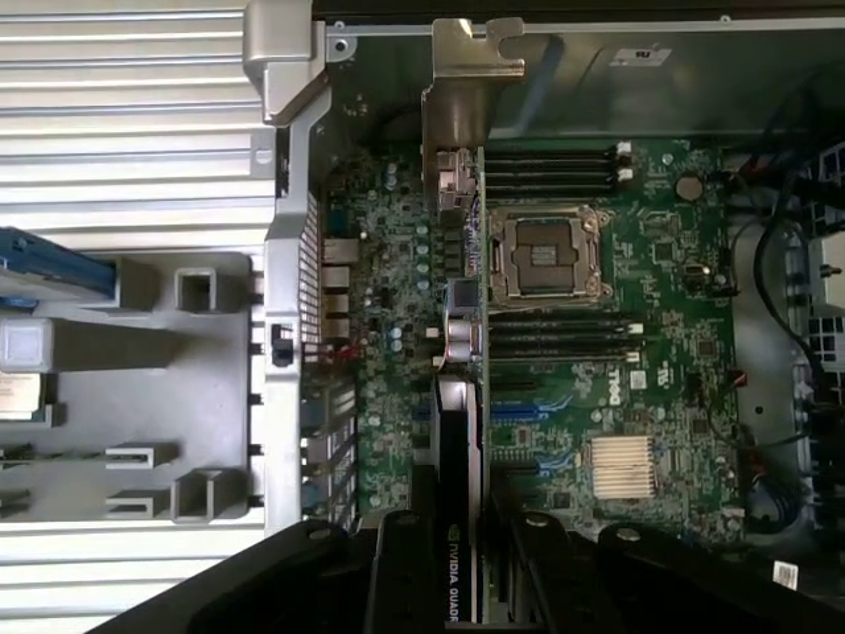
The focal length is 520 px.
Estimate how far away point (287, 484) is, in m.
0.237
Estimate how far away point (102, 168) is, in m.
0.420
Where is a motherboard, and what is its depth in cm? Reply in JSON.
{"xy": [602, 369], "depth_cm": 38.7}
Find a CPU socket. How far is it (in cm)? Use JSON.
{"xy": [547, 263], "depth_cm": 39.1}
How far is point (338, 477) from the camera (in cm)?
31.2
